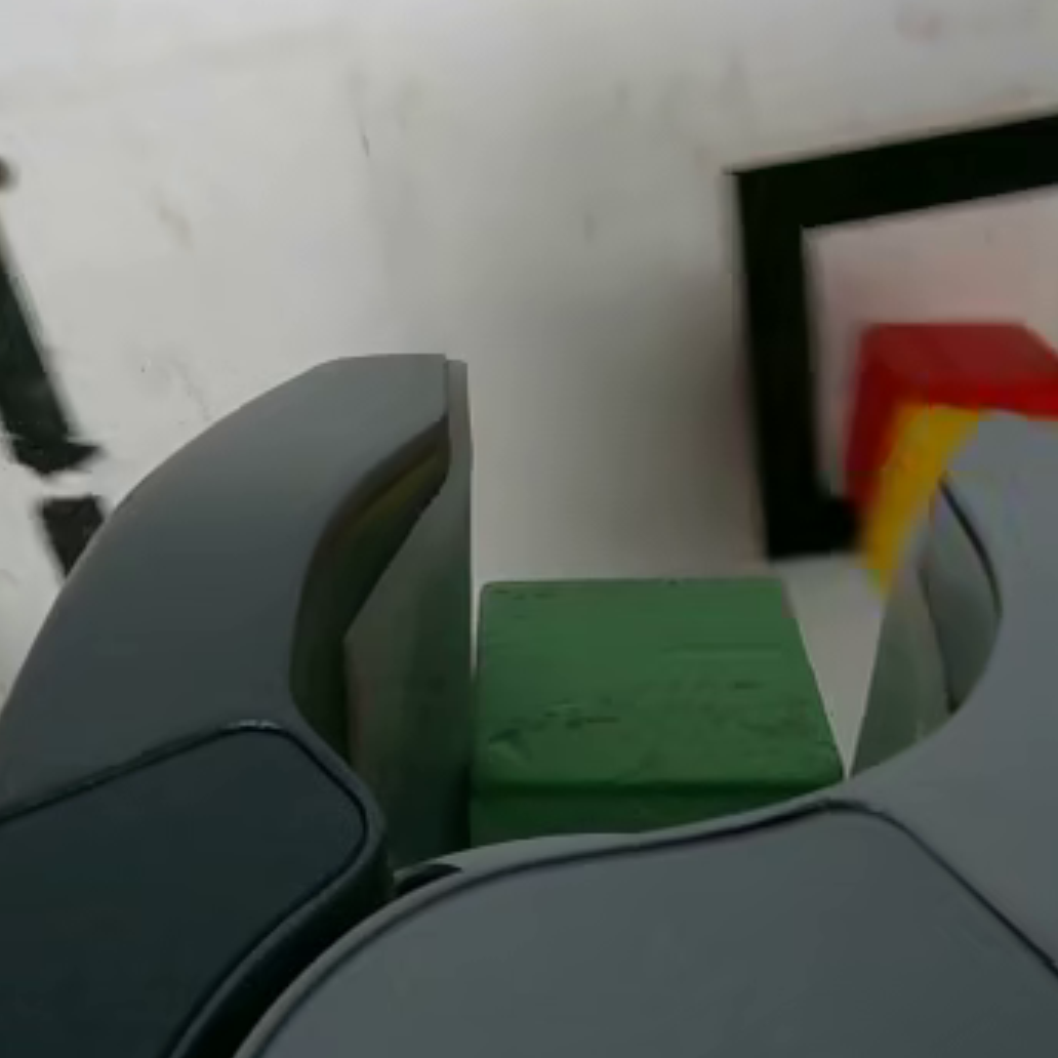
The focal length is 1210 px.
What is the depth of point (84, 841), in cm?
7.1
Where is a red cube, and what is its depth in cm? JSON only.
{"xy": [994, 367], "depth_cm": 26.0}
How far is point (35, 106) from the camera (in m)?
0.27
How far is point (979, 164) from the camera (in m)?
0.27
